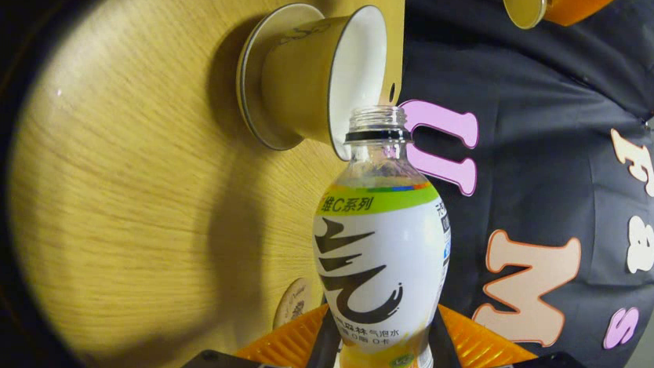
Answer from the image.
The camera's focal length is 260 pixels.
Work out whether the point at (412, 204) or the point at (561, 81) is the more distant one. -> The point at (561, 81).
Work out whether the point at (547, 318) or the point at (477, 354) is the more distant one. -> The point at (547, 318).
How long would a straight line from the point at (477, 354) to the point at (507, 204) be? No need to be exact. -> Roughly 26 in.
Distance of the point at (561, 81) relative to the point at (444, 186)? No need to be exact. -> Roughly 25 in.
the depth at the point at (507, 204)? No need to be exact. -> Roughly 22 in.
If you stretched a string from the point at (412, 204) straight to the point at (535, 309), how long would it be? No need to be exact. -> Roughly 28 in.
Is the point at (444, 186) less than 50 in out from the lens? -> Yes.
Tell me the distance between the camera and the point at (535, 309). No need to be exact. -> Roughly 17 in.
